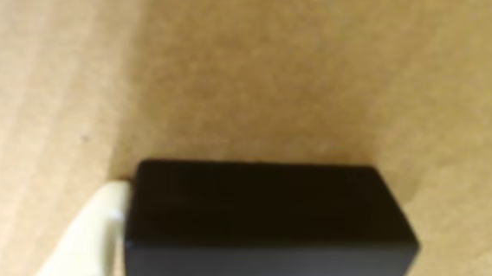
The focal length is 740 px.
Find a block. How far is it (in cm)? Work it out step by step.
Pixel: (268, 234)
Endpoints: (126, 238), (416, 238)
Size in pixels = 416 − 126 = 290 px
True size ≈ 3.9 cm
Distance from the camera = focal length × true size ÷ size in pixels = 740 × 3.9 ÷ 290 = 10.0 cm
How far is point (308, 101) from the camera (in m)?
0.105
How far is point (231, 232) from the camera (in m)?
0.096
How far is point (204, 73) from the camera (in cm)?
10.0
